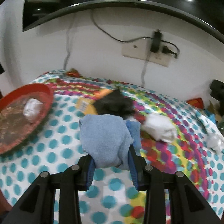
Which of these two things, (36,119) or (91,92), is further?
(91,92)

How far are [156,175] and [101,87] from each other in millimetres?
362

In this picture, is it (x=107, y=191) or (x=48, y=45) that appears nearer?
(x=107, y=191)

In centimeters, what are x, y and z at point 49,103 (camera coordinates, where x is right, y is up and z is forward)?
(-16.5, 2.4, 24.3)

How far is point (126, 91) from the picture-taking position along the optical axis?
1.234ft

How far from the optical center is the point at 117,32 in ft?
0.997

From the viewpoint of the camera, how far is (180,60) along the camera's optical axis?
11.31 inches

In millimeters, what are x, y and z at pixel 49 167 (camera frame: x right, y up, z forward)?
(-121, -106, 159)

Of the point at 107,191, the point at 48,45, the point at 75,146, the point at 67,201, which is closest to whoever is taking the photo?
the point at 67,201

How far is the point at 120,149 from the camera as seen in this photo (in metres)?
0.101

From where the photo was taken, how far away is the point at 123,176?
16.4 cm

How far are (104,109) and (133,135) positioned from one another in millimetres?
63

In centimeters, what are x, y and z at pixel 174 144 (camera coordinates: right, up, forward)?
(15.3, -7.7, 21.7)

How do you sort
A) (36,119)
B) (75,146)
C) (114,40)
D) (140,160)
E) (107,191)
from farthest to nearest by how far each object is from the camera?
(114,40) → (36,119) → (75,146) → (107,191) → (140,160)

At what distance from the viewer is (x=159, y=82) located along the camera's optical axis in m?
0.374

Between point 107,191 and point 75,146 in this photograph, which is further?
point 75,146

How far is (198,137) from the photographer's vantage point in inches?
9.14

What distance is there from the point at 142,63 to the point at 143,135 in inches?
10.50

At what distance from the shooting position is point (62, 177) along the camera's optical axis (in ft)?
0.189

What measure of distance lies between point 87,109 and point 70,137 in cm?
7.4

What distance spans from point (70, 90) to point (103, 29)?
26.6 cm

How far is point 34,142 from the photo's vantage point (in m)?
0.194

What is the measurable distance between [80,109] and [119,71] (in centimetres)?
25.1
